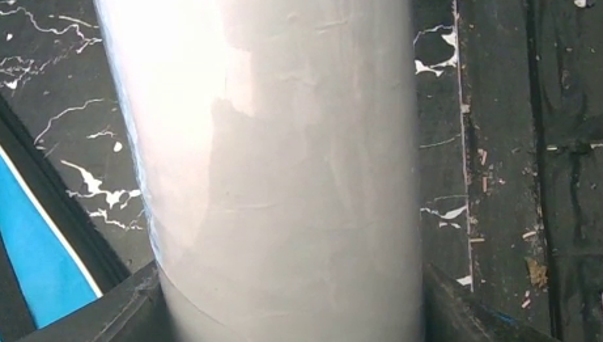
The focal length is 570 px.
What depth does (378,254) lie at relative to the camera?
9.9 centimetres

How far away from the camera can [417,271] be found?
110 millimetres

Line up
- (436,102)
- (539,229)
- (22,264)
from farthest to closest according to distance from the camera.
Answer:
(22,264), (436,102), (539,229)

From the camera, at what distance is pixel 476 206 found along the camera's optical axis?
0.276m

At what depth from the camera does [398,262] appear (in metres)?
0.103

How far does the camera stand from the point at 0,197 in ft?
1.105

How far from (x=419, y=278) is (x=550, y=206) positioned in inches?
7.16

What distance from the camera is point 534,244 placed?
26.5 cm

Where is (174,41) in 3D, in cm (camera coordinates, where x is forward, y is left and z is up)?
(8.8, 1.9, 2.0)

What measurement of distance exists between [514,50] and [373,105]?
228 millimetres

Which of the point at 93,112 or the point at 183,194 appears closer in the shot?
the point at 183,194

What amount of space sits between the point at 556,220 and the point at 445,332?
0.594 feet

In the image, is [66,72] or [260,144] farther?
[66,72]

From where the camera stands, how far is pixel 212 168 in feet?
0.300

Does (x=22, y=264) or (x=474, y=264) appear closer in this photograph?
(x=474, y=264)

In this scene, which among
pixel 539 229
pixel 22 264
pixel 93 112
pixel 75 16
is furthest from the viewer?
pixel 75 16

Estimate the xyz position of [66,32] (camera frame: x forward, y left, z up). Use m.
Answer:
(0.373, 0.152, 0.089)

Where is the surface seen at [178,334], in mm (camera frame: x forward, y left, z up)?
(110, 24, -32)

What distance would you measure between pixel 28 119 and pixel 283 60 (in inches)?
12.71

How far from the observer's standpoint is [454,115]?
0.937ft

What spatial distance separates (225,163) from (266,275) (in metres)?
0.020

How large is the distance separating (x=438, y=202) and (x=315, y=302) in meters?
0.191

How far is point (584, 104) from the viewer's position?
27.4 cm
